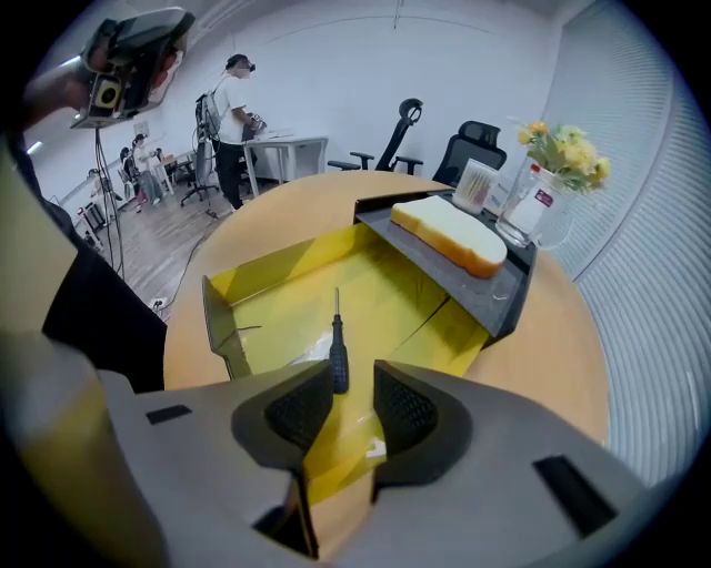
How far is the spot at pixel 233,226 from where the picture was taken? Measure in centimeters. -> 27.3 centimeters
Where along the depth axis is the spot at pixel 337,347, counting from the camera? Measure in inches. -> 5.7 inches
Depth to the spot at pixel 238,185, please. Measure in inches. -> 56.8 inches
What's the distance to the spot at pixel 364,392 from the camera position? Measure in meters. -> 0.132 meters
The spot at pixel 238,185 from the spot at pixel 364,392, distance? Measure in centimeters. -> 214.5 centimeters
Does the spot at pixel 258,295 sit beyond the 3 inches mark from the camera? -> yes
